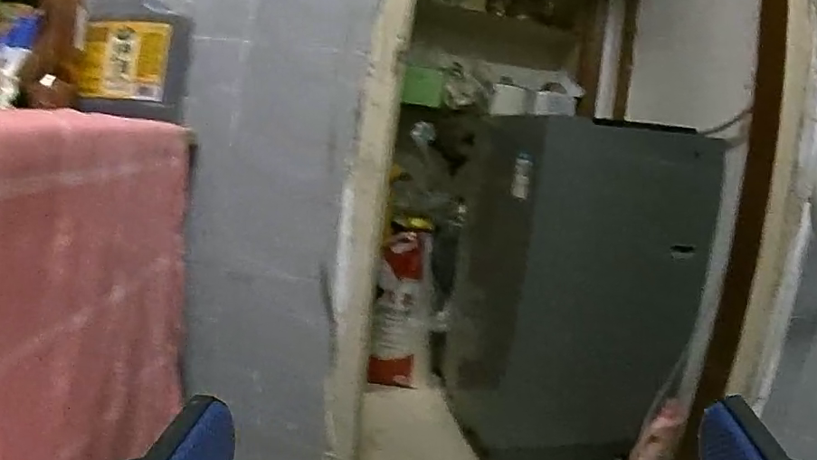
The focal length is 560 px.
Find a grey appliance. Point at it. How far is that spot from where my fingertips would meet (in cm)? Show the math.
Where the fingertips would meet: pixel (459, 387), depth ≈ 13.1 cm
Grey appliance: pixel (591, 222), depth ≈ 117.4 cm
Forward = object depth - fingertip depth = 117.4 - 13.1 = 104.3 cm
Right of the fingertips ≈ 28.1 cm
Down from the fingertips ≈ -7.8 cm
Distance = √(forward² + right² + down²) = √(104.3² + 28.1² + (-7.8)²) = 108.3 cm
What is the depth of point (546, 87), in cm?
205.4
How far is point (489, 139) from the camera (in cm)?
144.4
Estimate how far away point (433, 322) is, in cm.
173.9
